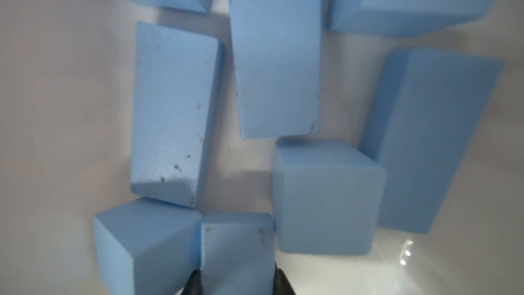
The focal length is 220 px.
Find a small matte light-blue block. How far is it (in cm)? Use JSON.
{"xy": [148, 234], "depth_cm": 7.5}
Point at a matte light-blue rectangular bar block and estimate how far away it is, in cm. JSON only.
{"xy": [434, 91], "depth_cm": 7.0}
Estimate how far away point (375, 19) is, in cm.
6.2
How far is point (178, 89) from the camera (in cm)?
7.5
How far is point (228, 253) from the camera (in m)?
0.08
